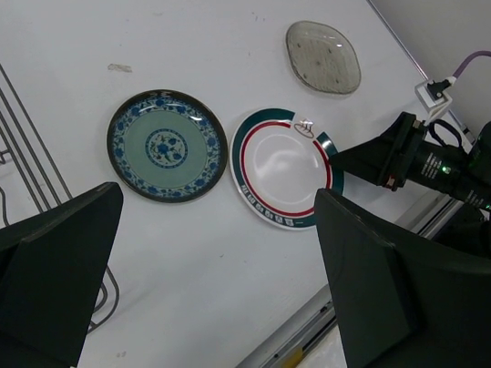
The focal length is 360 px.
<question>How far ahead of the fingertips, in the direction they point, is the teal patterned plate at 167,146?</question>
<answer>8.3 in</answer>
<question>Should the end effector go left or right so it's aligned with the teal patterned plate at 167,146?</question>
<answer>Left</answer>
